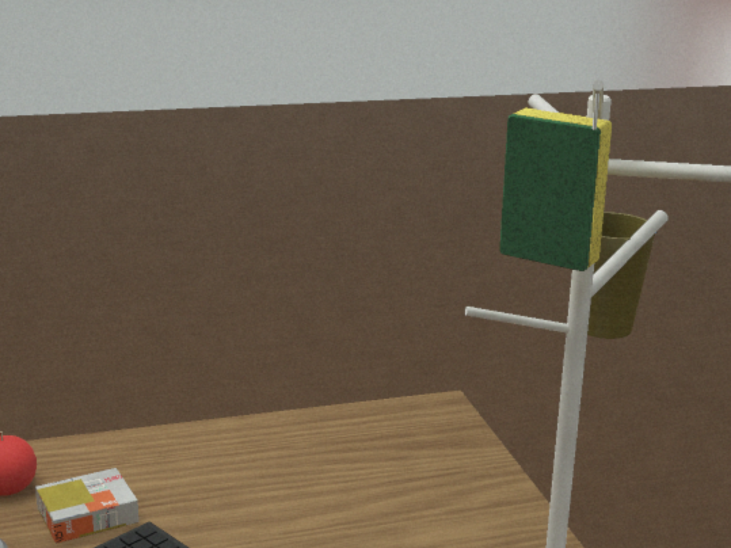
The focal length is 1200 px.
Prompt: how far is the box at (87, 505) from the sponge at (555, 187) in real life
[meters] Return JSON.
Response: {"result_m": 0.64}

Prompt: Where along the depth axis is the sponge at (555, 187), counting from the camera? [meters] Return JSON.
Response: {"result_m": 0.92}

Prompt: Am I right that pixel (206, 520) is closer to the camera than pixel (666, 520), or not? Return JSON.
Response: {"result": true}

Prompt: When you look at this photo, can you tell me which of the two, the box at (87, 505) or pixel (528, 255), is positioned farther away from the camera that took it? Return JSON.
Response: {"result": "box at (87, 505)"}

Prompt: farther from camera: pixel (653, 503) or pixel (537, 141)? Return JSON.
Response: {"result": "pixel (653, 503)"}

